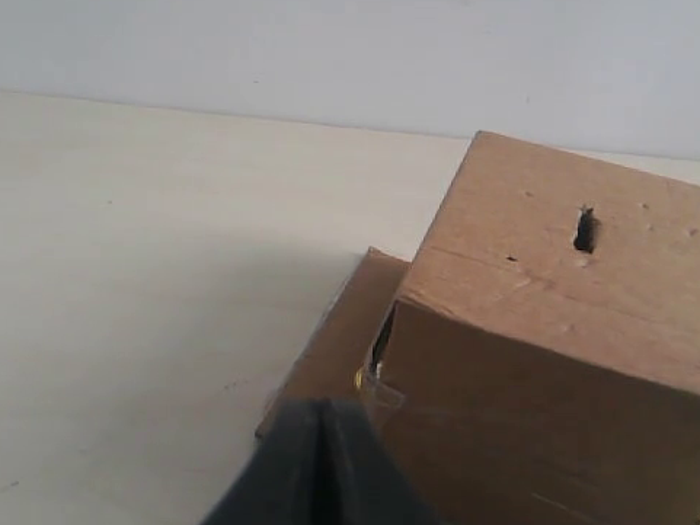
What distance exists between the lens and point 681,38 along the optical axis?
2.163 ft

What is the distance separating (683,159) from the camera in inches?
28.92

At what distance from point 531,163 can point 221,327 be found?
0.20m

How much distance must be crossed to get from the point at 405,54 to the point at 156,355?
0.39 metres

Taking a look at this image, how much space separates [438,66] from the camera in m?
0.66

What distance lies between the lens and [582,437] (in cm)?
28.2

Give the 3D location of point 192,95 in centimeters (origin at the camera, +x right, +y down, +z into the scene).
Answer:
(-14.7, -15.6, 66.3)

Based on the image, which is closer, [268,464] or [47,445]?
[268,464]

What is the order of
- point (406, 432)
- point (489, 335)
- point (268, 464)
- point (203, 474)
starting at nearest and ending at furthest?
point (268, 464)
point (489, 335)
point (406, 432)
point (203, 474)

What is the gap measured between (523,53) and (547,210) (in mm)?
342

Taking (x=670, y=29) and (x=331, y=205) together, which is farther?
(x=670, y=29)

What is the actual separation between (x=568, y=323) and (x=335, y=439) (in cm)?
20.5

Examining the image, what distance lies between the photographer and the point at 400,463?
0.32m

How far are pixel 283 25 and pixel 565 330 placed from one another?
17.42 inches

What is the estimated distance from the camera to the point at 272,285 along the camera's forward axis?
46.2 centimetres

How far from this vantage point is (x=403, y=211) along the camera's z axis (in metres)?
0.57

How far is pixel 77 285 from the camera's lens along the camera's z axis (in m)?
0.43

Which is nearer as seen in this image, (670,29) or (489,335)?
(489,335)

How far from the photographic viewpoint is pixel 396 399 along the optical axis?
30.2 cm

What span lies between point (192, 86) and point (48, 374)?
36.2 cm

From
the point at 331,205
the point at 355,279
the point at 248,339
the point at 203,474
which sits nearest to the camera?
the point at 203,474

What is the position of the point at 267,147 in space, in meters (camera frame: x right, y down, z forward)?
(-0.073, -0.102, 0.630)

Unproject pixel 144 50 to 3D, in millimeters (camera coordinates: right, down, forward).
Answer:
(-183, -190, 634)
